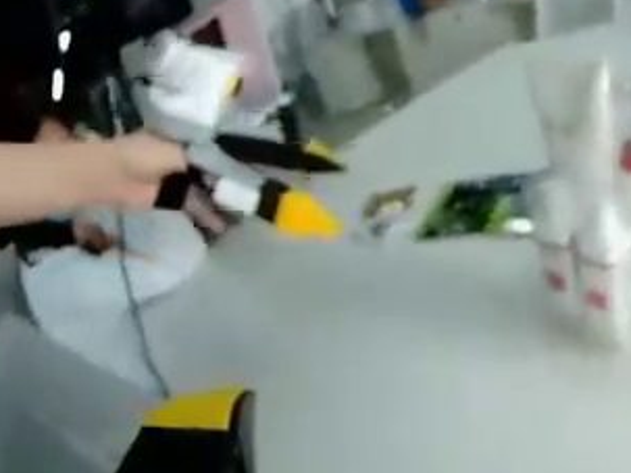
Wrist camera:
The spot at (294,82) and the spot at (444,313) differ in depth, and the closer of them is the spot at (444,313).
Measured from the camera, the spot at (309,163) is 386 millimeters away.
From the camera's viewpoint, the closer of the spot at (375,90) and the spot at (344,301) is the spot at (344,301).
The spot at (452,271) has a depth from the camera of 392 millimeters.
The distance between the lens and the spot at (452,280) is 381 millimeters.
